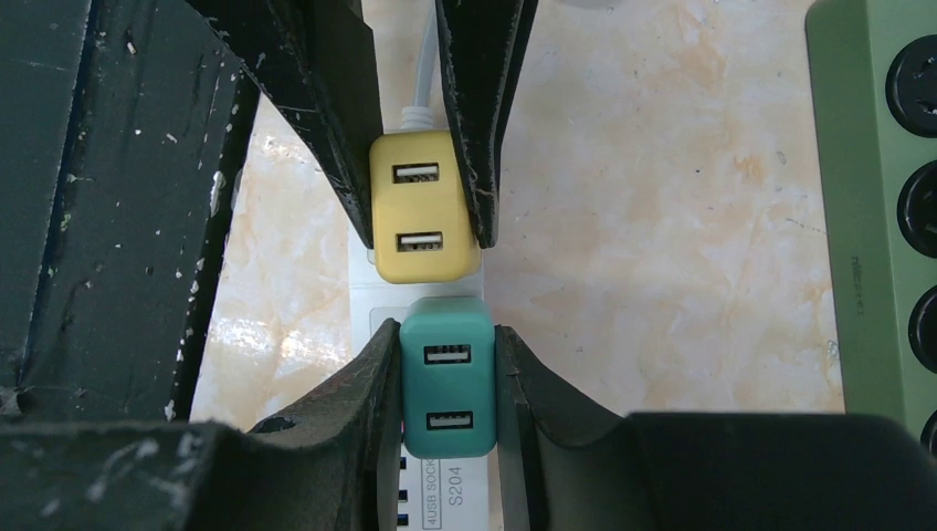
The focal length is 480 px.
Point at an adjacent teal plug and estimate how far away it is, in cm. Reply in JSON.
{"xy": [446, 329], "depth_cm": 12.6}
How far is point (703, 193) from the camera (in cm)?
20.1
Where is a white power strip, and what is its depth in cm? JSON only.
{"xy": [443, 483], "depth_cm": 17.3}
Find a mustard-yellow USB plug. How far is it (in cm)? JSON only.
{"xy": [428, 251], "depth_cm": 12.4}
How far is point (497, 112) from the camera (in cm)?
10.2
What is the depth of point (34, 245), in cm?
19.3
